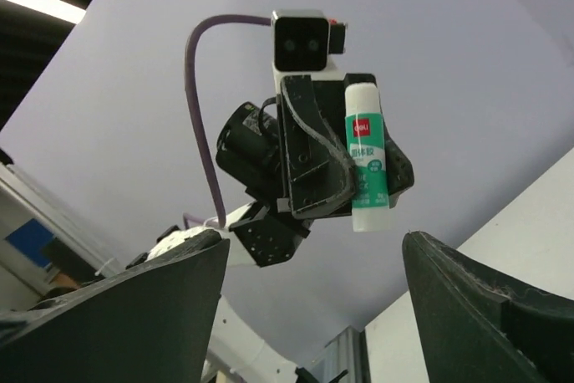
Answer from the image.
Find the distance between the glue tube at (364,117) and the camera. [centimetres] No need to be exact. Maybe 18 cm.
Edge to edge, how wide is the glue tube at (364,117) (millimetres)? I'd put it at 16 mm.
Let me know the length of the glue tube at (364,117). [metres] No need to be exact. Looks like 0.07 m.
